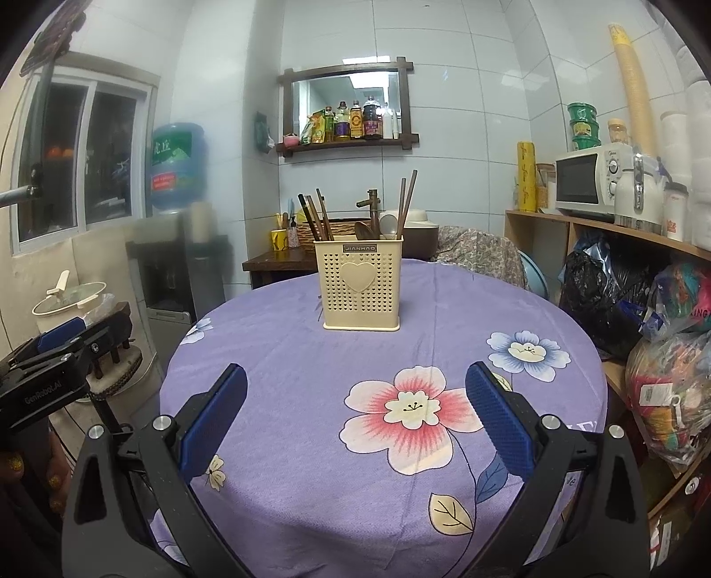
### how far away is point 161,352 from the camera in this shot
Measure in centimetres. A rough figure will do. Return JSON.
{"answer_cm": 108}

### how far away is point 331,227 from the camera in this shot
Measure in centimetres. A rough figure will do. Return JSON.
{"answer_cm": 106}

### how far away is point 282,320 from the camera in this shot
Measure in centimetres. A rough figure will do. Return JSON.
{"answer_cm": 51}

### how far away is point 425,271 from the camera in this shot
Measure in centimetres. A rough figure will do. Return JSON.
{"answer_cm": 77}

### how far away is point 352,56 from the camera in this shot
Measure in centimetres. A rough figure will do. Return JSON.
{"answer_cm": 118}

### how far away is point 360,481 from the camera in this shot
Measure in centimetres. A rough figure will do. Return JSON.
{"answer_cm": 19}

